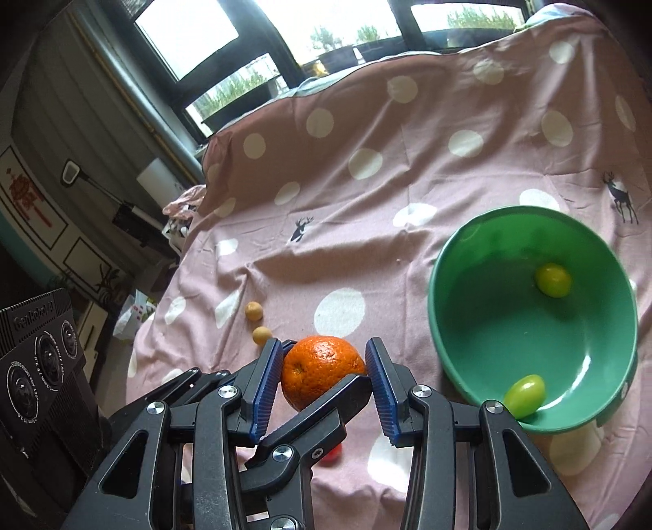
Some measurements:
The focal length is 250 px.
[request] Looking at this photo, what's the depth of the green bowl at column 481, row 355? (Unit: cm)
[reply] 19.6 centimeters
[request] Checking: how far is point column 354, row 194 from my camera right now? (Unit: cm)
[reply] 42.6 centimeters
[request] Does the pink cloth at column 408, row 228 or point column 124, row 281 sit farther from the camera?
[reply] point column 124, row 281
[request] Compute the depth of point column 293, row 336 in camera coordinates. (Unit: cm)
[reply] 31.3 centimeters
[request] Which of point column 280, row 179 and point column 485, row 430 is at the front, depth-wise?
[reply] point column 485, row 430
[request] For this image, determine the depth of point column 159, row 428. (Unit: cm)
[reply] 5.4 centimeters
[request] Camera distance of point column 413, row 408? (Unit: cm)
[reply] 7.2 centimeters
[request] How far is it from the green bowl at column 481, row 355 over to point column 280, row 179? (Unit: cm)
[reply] 54.2 centimeters
